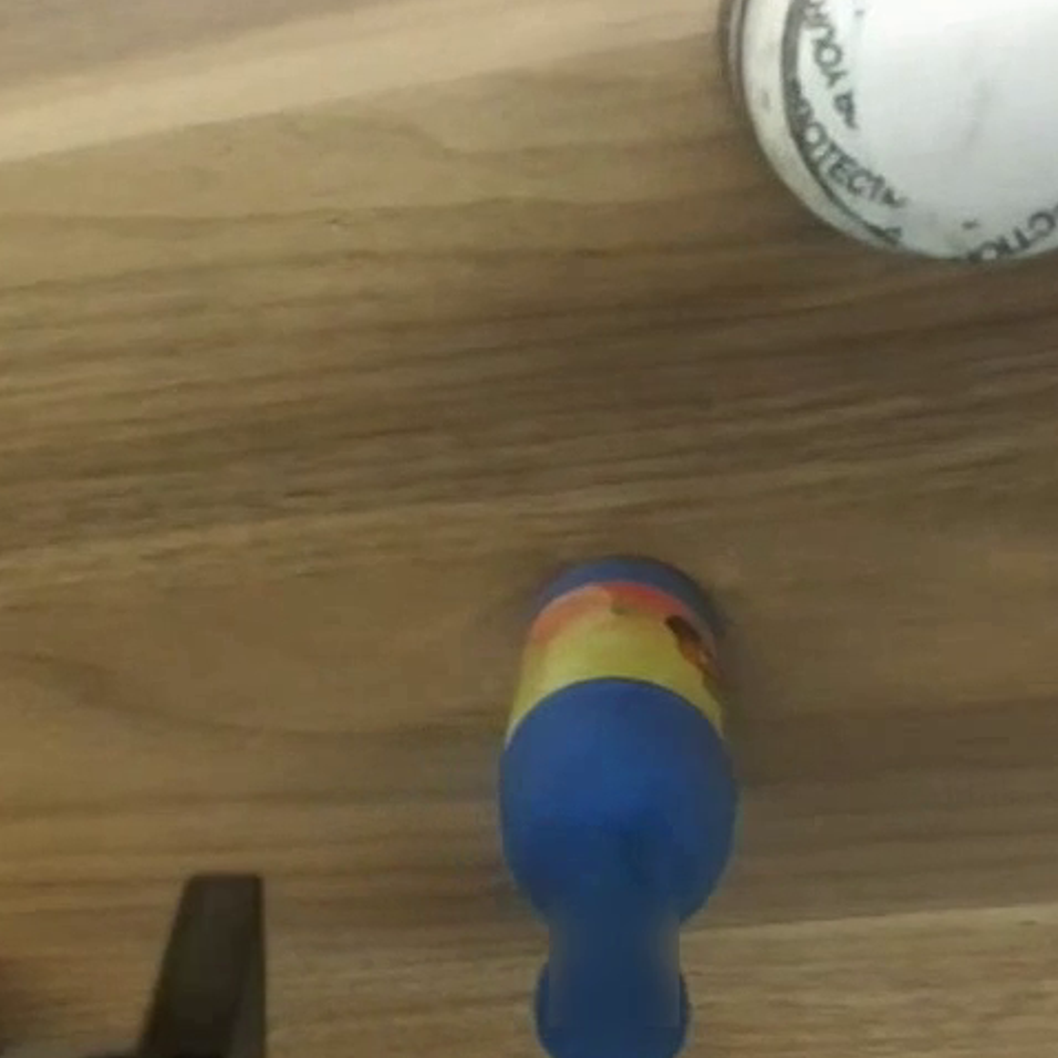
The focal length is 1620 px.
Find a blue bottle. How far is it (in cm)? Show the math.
Pixel: (618, 791)
Edges: (499, 832), (734, 811)
Size in the image = sqrt((734 - 499)^2 + (832 - 811)^2) = 236 px
Physical size: about 3.1 cm
Depth = focal length * physical size / size in the image = 1620 * 3.1 / 236 = 21.3 cm
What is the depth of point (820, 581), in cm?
26.8
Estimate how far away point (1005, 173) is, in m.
0.160
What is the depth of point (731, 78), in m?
0.236
